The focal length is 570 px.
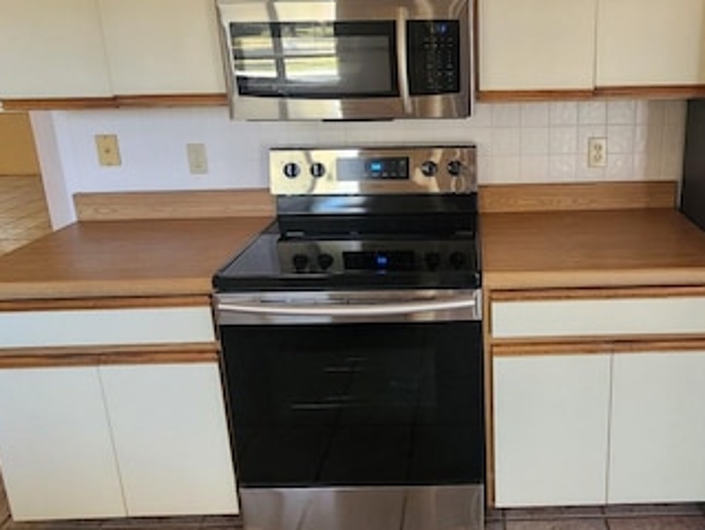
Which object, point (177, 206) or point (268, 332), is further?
point (177, 206)

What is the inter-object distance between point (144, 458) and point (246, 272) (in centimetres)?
67

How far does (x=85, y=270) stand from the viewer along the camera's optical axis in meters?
1.83

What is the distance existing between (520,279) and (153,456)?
1.20 metres

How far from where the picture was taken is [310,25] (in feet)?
5.38

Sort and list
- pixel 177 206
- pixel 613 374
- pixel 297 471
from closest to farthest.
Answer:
pixel 613 374
pixel 297 471
pixel 177 206

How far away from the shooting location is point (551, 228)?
1813mm

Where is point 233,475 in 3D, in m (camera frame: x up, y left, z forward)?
(-0.61, 0.32, 1.92)

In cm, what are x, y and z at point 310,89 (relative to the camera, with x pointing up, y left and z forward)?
(54, 11, 171)

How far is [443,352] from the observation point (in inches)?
63.4

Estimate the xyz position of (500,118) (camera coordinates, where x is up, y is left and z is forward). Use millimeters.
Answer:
(534, -540, 1931)

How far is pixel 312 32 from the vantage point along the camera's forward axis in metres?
1.65

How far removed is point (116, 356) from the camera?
5.96ft

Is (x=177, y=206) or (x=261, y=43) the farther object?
(x=177, y=206)

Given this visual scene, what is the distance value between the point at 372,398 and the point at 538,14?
1.22m

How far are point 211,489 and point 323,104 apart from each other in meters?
1.20

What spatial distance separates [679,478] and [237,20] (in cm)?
190

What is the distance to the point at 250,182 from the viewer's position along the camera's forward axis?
2.20 meters

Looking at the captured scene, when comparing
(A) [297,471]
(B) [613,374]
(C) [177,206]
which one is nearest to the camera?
(B) [613,374]

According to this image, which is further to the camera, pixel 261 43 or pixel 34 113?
pixel 34 113

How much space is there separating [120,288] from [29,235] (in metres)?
4.33

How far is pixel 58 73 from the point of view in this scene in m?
1.90

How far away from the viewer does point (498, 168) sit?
1.99 meters
